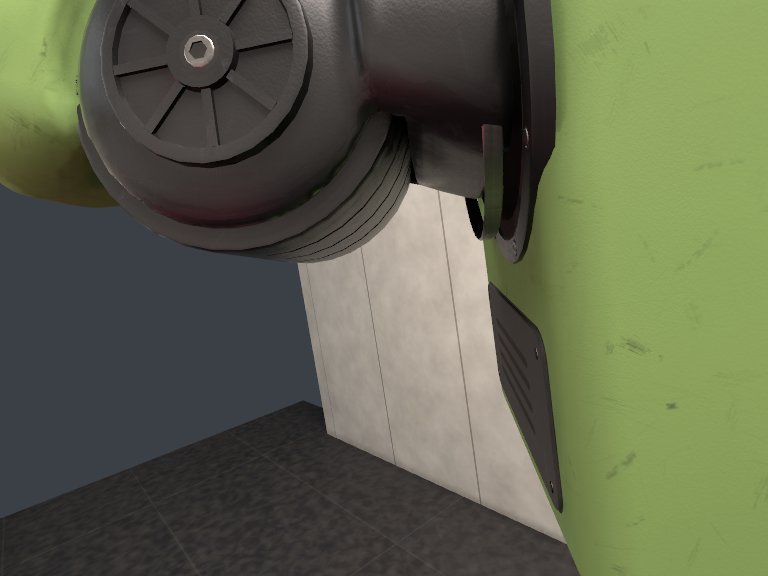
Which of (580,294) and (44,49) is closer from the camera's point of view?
(580,294)

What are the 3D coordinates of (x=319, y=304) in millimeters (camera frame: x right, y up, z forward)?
(-365, -93, 2629)

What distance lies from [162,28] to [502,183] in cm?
9.5

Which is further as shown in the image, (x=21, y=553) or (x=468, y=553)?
(x=21, y=553)

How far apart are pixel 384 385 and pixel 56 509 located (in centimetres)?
185.2

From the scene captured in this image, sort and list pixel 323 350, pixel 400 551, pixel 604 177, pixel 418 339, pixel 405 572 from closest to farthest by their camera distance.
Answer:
pixel 604 177, pixel 405 572, pixel 400 551, pixel 418 339, pixel 323 350

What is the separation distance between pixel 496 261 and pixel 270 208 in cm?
12.1

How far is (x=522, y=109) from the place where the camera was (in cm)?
11.7

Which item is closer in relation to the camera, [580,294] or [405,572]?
[580,294]

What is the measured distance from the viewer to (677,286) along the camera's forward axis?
0.348 feet

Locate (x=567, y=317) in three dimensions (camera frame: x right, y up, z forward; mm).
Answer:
(45, -7, 114)

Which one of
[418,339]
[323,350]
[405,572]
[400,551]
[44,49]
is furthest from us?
[323,350]

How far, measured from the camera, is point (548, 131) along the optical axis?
10.6cm

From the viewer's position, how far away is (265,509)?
2.133 metres

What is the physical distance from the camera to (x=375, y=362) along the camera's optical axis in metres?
2.313

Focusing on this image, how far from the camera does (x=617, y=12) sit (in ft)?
0.327

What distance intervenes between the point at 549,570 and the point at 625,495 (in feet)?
5.654

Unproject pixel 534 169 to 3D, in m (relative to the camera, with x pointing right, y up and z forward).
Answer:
(0.036, 0.028, 0.111)

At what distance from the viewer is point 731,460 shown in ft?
0.362

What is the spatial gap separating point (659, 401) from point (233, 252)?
0.116 m

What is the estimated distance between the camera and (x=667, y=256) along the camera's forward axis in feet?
0.346

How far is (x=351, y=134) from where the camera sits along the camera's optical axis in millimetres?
119

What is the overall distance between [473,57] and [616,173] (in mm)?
42
